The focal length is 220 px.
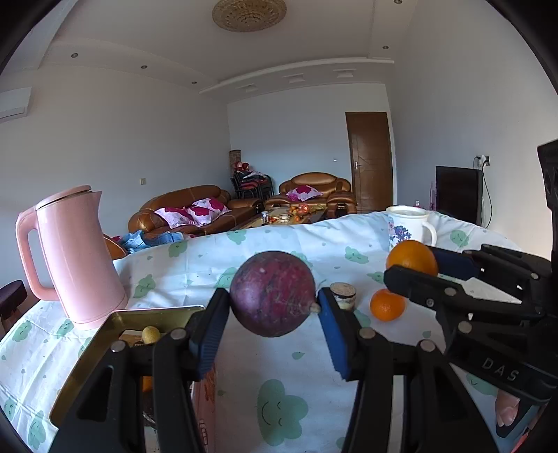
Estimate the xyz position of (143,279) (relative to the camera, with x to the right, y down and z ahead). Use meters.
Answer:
(-0.264, 0.084, 0.373)

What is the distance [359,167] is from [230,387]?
4438mm

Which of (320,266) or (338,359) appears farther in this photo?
(320,266)

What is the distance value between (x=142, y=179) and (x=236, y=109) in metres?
2.949

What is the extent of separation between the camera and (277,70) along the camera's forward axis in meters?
2.869

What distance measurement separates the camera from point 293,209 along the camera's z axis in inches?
88.32

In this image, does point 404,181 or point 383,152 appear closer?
point 404,181

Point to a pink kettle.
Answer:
[75,258]

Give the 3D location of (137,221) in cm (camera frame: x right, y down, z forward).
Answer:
(-162.1, -19.8, 217.5)

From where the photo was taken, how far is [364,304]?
271 mm

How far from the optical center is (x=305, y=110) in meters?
3.823

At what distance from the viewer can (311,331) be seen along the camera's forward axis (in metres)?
0.238

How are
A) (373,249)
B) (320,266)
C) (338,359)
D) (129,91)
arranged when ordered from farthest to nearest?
1. (129,91)
2. (373,249)
3. (320,266)
4. (338,359)

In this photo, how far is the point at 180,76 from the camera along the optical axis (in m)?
2.520

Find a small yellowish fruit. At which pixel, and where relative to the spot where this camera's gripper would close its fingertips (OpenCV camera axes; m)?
[151, 335], offset (-0.152, 0.086, 0.084)

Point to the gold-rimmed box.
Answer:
(87, 355)

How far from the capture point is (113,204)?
2042 millimetres

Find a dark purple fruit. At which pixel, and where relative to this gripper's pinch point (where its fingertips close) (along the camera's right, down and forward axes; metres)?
(273, 293), offset (0.000, -0.008, -0.028)

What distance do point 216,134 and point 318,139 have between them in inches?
83.90

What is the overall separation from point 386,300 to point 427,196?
2.959 metres

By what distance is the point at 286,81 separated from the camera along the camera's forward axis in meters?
3.346

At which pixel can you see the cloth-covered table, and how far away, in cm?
(349,387), 15.3 cm

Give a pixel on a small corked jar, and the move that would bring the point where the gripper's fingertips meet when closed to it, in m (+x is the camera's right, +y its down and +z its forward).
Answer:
(344, 296), offset (0.089, 0.038, 0.118)
